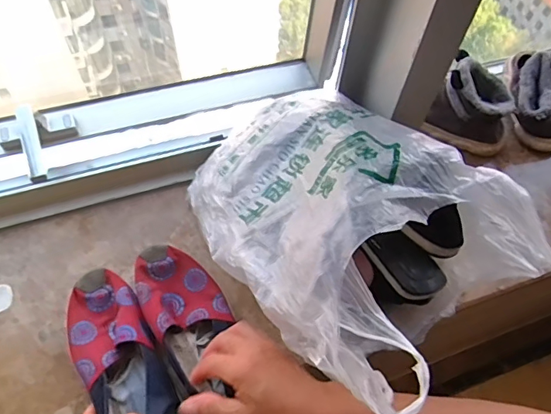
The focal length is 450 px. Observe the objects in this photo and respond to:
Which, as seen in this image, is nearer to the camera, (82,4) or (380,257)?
(380,257)

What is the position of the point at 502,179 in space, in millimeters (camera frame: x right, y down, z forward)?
(249, -30, 488)

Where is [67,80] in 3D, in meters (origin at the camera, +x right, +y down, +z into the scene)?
(-0.321, -0.196, 0.707)

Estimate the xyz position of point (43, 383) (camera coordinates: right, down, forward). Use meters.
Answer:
(-0.270, 0.204, 0.550)

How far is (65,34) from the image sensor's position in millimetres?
687

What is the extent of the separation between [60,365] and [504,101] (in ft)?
2.41

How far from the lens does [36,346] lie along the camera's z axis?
1.877 feet

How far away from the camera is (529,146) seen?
2.576ft

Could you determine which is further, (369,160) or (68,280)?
(68,280)

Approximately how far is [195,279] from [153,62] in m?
0.39

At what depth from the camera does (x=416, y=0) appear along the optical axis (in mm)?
485

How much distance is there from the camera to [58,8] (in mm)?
681

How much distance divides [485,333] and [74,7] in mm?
1511

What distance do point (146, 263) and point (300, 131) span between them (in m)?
0.26

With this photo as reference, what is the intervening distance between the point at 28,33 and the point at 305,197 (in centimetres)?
49.9

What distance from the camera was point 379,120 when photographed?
0.53 metres

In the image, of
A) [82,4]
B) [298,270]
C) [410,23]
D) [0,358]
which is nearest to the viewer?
[298,270]

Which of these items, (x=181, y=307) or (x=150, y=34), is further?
(x=150, y=34)

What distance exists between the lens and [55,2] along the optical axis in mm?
676

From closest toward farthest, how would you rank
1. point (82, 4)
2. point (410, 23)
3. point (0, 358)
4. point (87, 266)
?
point (410, 23), point (0, 358), point (87, 266), point (82, 4)

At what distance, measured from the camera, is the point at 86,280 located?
58.6 centimetres

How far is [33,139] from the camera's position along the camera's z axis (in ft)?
1.98

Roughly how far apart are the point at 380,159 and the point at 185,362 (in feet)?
1.05
